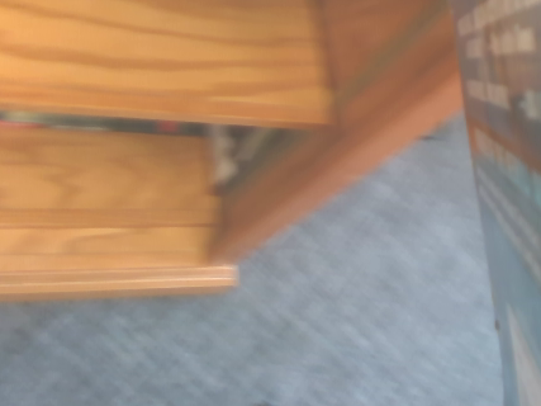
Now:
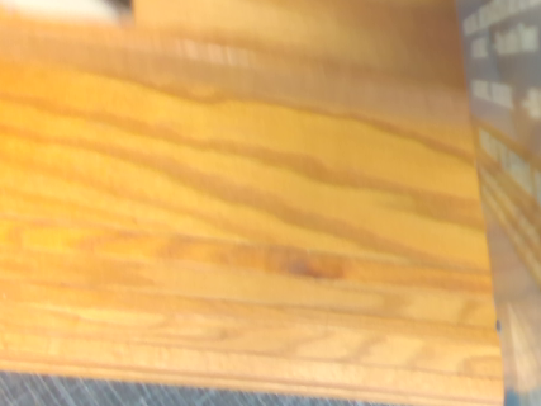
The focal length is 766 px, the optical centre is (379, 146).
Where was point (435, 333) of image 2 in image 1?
[35, 222]
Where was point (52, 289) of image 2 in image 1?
out of view
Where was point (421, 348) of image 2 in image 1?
[22, 237]
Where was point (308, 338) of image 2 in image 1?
out of view
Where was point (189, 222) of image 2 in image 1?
out of view
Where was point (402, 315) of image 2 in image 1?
[0, 209]
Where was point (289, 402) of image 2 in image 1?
out of view
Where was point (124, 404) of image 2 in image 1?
out of view
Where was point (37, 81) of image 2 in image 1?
out of view
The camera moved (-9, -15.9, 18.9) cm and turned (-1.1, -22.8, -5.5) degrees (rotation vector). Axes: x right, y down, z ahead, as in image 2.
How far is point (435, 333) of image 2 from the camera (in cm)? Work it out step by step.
Match in image 1: (35, 222)
Lens distortion: small
With the camera's turn undone = (35, 222) rotated by (1.1, 22.8, 5.5) degrees = (356, 185)
Disparity in y = 185 - 333 = -148 px
Pixels from centre = 185 - 146 = 39 px
Depth = (focal length * move down - pixels from centre * move ahead) / disparity = (766 * (-15.9) - 39 * 18.9) / (-148) = (-12179.4 - 737.1) / (-148) = -12916.5 / (-148) = 87.3 cm
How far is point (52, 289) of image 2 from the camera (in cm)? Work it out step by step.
Match in image 1: out of view, so can't triangulate
Estimated depth ≈ 81.1 cm
